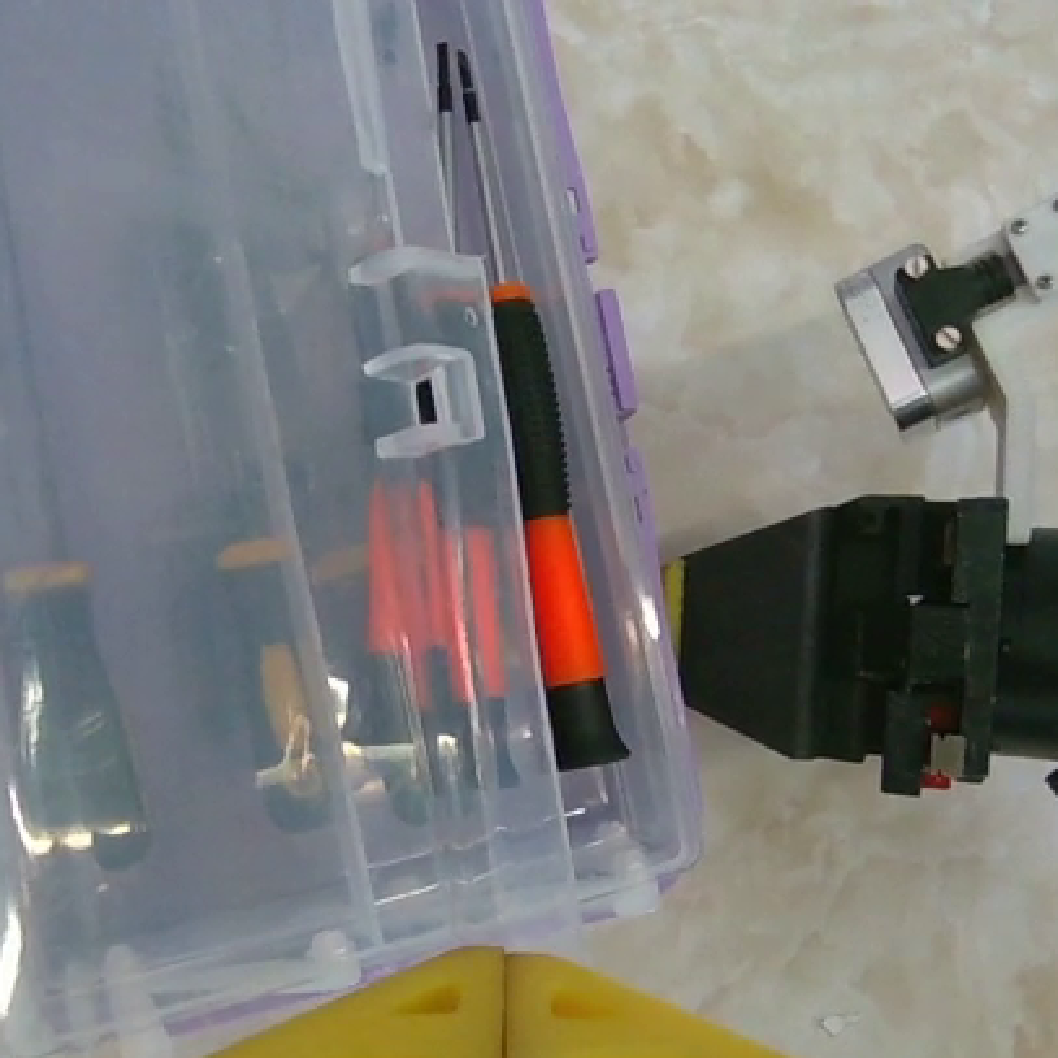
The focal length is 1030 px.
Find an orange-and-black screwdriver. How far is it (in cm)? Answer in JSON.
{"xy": [570, 643], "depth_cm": 19.8}
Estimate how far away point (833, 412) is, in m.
0.358
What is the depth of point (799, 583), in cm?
23.7
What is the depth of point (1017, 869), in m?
0.360
